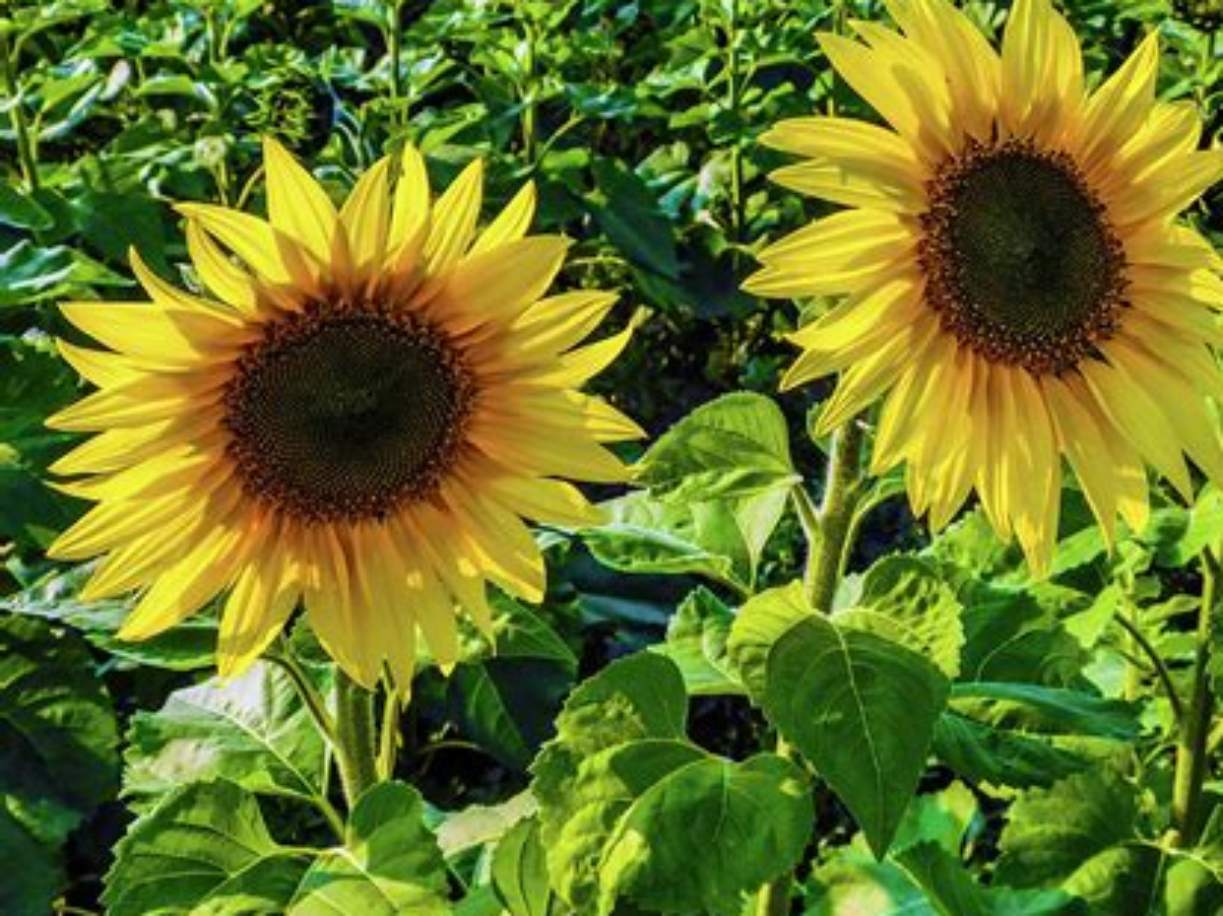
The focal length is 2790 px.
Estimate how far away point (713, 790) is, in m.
1.080
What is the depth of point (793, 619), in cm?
106.8
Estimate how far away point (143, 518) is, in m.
1.026
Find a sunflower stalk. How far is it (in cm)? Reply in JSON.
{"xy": [1221, 577], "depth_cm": 128.0}
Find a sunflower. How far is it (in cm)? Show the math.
Pixel: (341, 418)
Opposite edges: (57, 542), (612, 299)
Size in pixels = sqrt((612 - 57)^2 + (542 - 299)^2) = 606 px
True size: about 22.7 cm
Depth = focal length * true size / size in pixels = 2790 * 22.7 / 606 = 104.5 cm
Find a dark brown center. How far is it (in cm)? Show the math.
Pixel: (347, 412)
Opposite edges: (231, 444), (471, 379)
Size in pixels = sqrt((471 - 231)^2 + (444 - 379)^2) = 249 px
True size: about 9.4 cm
Depth = focal length * true size / size in pixels = 2790 * 9.4 / 249 = 105.3 cm
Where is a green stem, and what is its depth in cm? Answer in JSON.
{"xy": [737, 116], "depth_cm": 212.7}
